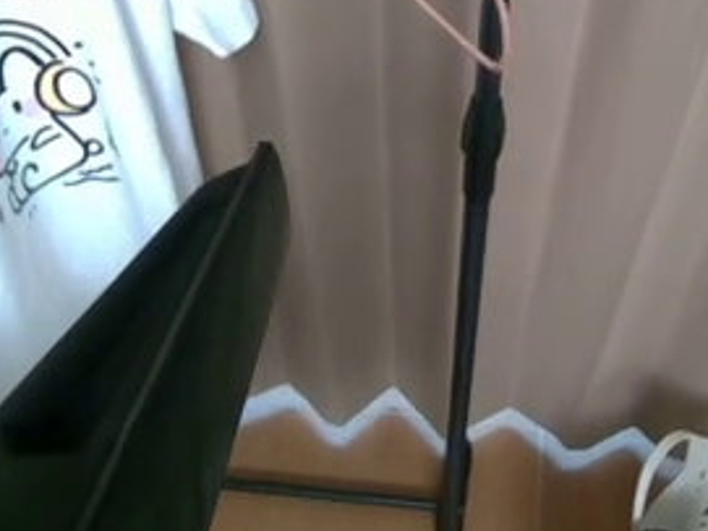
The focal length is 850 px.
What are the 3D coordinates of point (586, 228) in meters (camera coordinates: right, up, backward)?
(0.282, 0.045, -1.011)

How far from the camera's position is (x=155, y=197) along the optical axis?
0.852m

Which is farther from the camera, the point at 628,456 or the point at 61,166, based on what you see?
the point at 628,456

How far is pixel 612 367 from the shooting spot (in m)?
1.166

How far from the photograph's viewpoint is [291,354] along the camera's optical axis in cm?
128.7

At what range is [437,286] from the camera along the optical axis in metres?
1.128

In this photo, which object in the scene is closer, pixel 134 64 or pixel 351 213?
pixel 134 64

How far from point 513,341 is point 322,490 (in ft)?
1.191

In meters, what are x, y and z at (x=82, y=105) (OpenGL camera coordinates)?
(-0.233, 0.142, -0.807)

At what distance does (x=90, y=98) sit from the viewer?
800 mm

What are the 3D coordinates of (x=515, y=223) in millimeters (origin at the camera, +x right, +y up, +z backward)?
(203, 53, -1055)

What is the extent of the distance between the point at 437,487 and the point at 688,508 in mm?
424

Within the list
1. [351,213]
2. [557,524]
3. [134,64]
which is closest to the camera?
[134,64]

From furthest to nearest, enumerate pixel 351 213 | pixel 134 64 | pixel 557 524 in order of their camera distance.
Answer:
pixel 557 524, pixel 351 213, pixel 134 64

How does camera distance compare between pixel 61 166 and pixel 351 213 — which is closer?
pixel 61 166

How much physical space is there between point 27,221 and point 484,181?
42.4cm

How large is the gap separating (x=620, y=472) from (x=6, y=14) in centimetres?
106.0

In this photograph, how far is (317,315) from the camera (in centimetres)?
115.6

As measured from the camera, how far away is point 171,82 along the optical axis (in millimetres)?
825

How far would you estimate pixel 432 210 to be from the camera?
1.026 m

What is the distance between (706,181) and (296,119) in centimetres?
45.9

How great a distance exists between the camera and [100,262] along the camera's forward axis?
37.75 inches

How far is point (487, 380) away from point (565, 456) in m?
0.191
